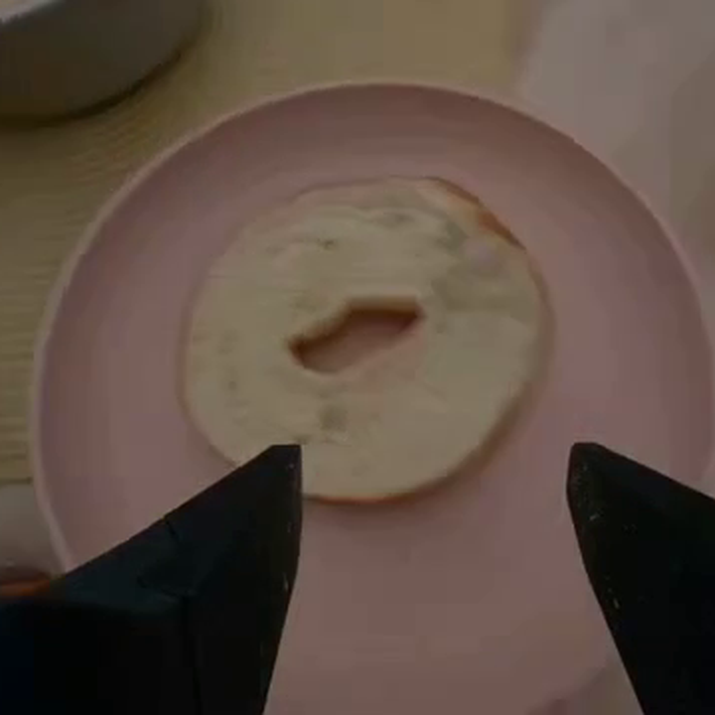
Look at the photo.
Input: Estimate the left/right move needed to align the gripper with the pink plate @ (145, 279).
Output: 3.5 inches left.
Input: Tell me the sideways distance I'd have to cover to line up with the toast round @ (368, 340).
Output: 0.6 inches left.
Input: What distance is the pink plate @ (145, 279) from the camera at?
Output: Approximately 8.3 inches.
Input: Along the gripper's pointing direction, would the toast round @ (368, 340) lie beyond a 9 inches advance? Yes or no?
Output: No.
